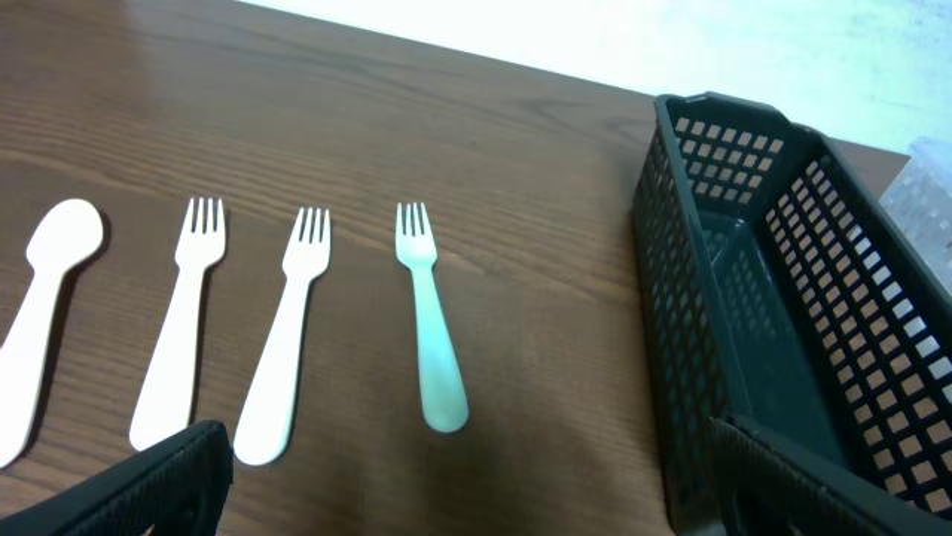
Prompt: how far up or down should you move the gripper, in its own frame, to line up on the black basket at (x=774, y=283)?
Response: 87mm down

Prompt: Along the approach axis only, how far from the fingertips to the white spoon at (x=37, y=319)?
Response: 130mm

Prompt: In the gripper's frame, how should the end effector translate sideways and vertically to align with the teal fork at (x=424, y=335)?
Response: 30mm left / 80mm down

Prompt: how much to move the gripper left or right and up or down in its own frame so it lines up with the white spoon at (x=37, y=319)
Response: 218mm left / 54mm down

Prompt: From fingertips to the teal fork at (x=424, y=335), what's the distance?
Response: 177mm

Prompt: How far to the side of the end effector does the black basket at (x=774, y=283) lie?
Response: 209mm right

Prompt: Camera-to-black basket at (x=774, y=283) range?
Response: 340mm

